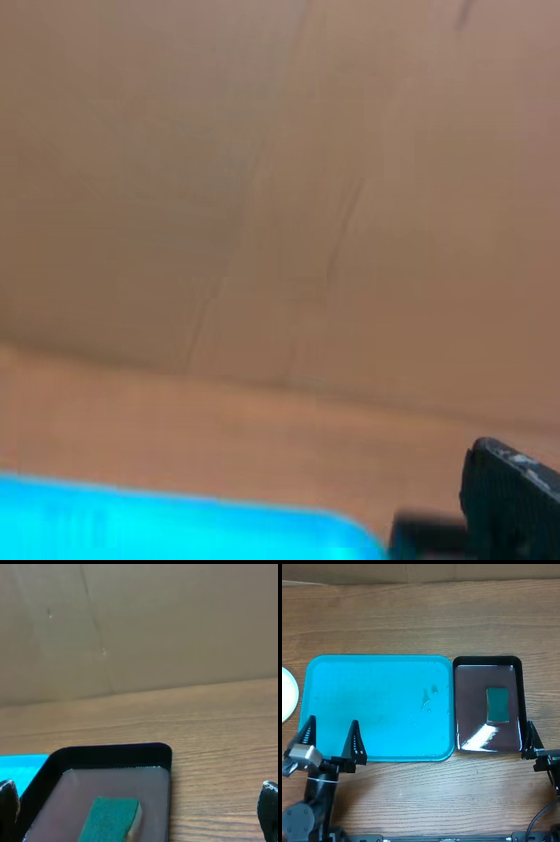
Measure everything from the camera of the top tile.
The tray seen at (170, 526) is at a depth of 38.9 cm.
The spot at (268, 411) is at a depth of 64.6 cm.
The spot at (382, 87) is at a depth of 60.9 cm.
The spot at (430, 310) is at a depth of 74.3 cm.
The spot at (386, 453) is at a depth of 63.8 cm.
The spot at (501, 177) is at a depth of 70.4 cm.
